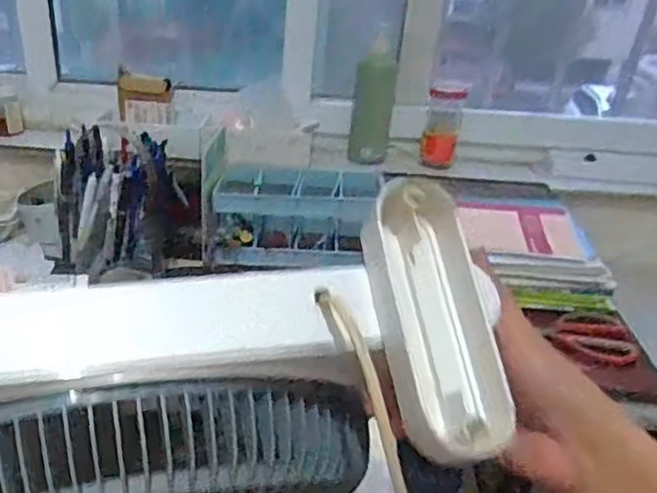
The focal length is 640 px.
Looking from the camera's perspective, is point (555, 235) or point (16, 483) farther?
point (555, 235)

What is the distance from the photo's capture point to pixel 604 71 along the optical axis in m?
1.40

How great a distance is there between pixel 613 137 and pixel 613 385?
1.994 feet

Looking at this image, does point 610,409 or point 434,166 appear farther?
point 434,166

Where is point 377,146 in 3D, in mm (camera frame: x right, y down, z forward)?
(76, -165, 1148)

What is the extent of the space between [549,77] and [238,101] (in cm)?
66.8

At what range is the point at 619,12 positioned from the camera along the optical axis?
137.7 cm

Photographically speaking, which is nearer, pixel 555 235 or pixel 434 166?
pixel 555 235

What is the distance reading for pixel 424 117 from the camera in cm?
118.1

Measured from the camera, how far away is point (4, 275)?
0.83 meters

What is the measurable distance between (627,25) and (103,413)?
4.325 ft

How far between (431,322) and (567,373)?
8.3 centimetres

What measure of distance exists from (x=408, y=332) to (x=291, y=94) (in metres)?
0.90

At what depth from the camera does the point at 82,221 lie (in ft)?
2.79

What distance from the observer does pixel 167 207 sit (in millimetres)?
963

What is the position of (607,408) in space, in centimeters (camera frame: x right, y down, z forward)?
(14.4, 8.7, 35.4)

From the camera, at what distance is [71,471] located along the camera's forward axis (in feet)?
1.13

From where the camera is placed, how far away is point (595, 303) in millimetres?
931

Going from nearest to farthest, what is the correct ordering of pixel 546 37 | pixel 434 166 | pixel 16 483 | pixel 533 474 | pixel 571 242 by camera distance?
pixel 16 483
pixel 533 474
pixel 571 242
pixel 434 166
pixel 546 37

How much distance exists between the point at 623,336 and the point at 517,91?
0.72 metres

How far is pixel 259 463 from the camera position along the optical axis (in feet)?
1.29

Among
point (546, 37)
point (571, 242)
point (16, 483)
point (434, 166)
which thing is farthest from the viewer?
point (546, 37)

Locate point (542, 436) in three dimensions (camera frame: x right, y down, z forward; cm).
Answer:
(11.4, 10.4, 35.8)
